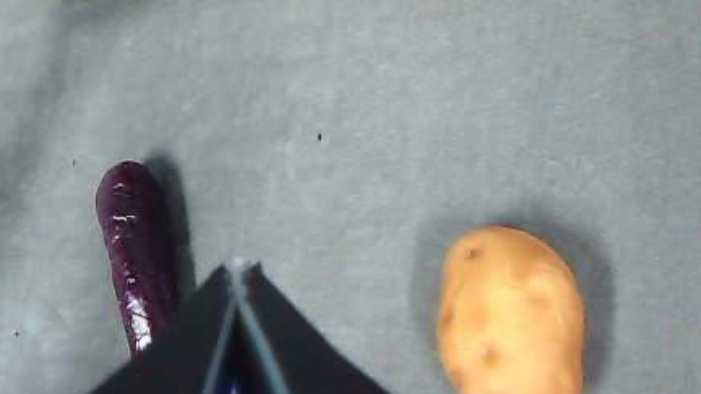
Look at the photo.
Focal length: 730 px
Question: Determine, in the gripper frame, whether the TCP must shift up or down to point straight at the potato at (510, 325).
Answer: Shift down.

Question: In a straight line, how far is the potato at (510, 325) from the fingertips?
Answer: Something like 9.0 inches.

